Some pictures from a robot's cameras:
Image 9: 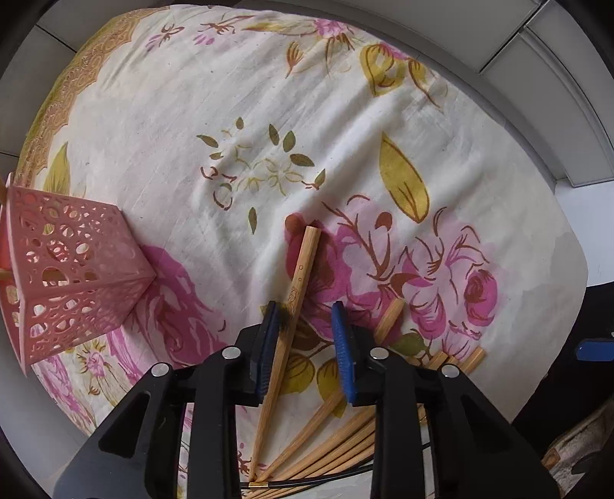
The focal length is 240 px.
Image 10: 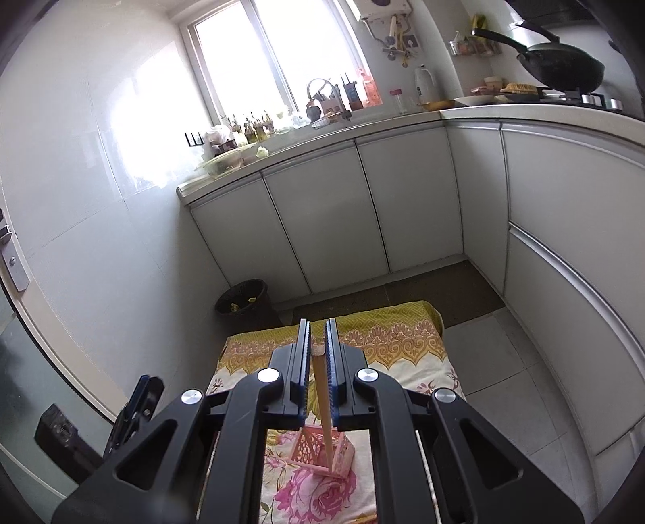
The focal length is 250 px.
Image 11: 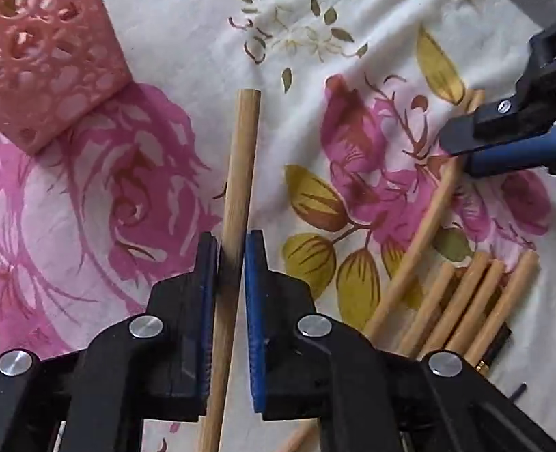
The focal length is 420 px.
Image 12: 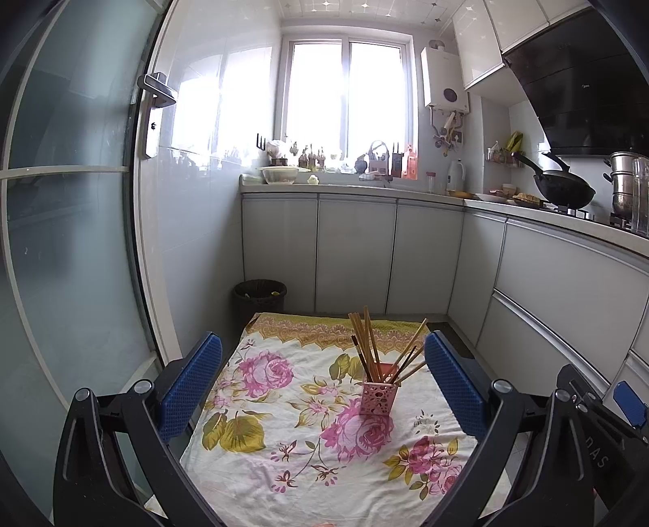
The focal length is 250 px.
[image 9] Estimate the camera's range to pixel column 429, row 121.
0.118 m

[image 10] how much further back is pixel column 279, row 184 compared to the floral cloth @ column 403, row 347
0.459 m

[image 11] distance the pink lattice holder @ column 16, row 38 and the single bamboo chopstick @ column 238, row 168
0.093 m

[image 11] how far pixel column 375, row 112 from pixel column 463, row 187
0.059 m

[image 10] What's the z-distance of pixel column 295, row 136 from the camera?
1.374 m

